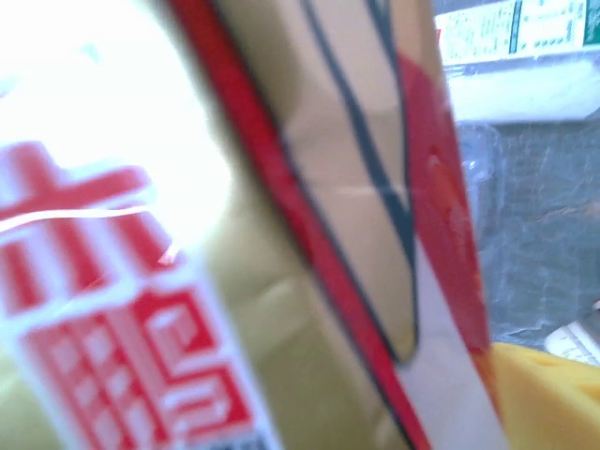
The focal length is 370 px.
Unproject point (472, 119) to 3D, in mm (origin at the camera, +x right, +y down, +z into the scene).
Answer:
(111, -67, 240)

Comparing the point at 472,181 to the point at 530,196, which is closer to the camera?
the point at 530,196

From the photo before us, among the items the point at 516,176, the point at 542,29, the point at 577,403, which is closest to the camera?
the point at 577,403

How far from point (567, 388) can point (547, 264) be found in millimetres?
161

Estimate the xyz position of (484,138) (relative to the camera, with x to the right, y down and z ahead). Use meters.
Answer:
(0.123, -0.057, 0.248)

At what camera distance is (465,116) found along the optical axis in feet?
0.786

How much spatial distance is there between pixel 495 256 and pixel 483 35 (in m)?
0.126

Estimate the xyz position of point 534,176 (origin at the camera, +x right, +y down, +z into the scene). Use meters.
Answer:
(0.142, -0.028, 0.223)

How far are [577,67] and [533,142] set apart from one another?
56 mm

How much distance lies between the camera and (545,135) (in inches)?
8.97

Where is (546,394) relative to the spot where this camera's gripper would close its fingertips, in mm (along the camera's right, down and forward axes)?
(47, -1, -22)

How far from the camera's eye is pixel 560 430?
6.8 cm

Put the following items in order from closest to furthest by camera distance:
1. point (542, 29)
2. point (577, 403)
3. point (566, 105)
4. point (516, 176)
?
point (577, 403) → point (542, 29) → point (566, 105) → point (516, 176)

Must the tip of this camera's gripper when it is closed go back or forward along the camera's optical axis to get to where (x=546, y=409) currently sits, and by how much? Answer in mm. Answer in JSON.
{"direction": "back", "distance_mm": 22}

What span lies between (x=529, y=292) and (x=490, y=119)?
0.364ft

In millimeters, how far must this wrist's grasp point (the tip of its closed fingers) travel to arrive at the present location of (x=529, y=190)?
195

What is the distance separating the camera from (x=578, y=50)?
6.92 inches

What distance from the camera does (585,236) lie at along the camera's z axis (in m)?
0.198

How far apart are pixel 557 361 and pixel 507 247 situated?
6.01 inches

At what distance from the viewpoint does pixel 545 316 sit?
0.640ft

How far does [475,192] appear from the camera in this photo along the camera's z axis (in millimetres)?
238

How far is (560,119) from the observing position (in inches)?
8.72

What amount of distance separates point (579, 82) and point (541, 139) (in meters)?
0.044

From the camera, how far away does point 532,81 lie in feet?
0.641

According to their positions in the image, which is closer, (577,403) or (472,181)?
(577,403)

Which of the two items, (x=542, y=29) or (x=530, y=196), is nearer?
(x=542, y=29)
